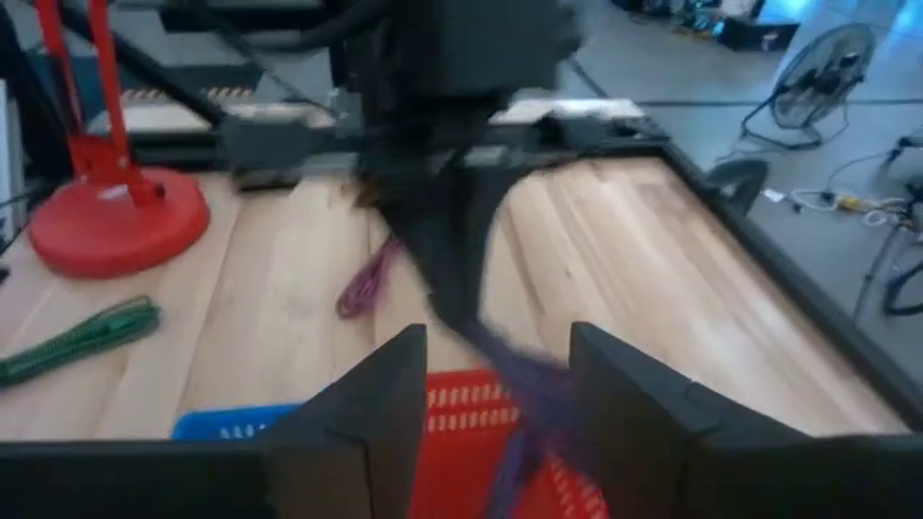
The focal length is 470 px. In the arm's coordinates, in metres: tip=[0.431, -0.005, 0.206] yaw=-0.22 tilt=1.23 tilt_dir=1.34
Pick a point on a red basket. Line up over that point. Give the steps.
Red basket: pixel (472, 415)
Where the gripper would land: below the image
Error right in the image ≈ 0.008 m
Error up in the image ≈ 0.101 m
Image right, in the arm's axes = (cos(yaw), sin(yaw)) = (cos(-0.22), sin(-0.22)) = (0.976, -0.218)
Image up, in the arm's axes = (-sin(yaw), cos(yaw)) = (0.218, 0.976)
Move = error right · image right + error up · image up = 0.008 · (0.976, -0.218) + 0.101 · (0.218, 0.976) = (0.030, 0.097) m
Target = tip + move = (0.431, -0.005) + (0.030, 0.097) = (0.461, 0.092) m
Distance to move = √(0.030² + 0.097²) = 0.102 m
Lined up before moving (within 0.02 m)? 0.102 ≥ 0.02, so no
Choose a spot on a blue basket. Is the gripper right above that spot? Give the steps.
Blue basket: pixel (228, 424)
Where the gripper would land: below the image
Error right in the image ≈ -0.134 m
Error up in the image ≈ 0.071 m
Image right, in the arm's axes = (cos(yaw), sin(yaw)) = (cos(-0.22), sin(-0.22)) = (0.976, -0.218)
Image up, in the arm's axes = (-sin(yaw), cos(yaw)) = (0.218, 0.976)
Move = error right · image right + error up · image up = -0.134 · (0.976, -0.218) + 0.071 · (0.218, 0.976) = (-0.115, 0.099) m
Target = tip + move = (0.431, -0.005) + (-0.115, 0.099) = (0.316, 0.094) m
Distance to move = √((-0.115)² + 0.099²) = 0.152 m
Lined up (within 0.02 m)? 0.152 ≥ 0.02, so no
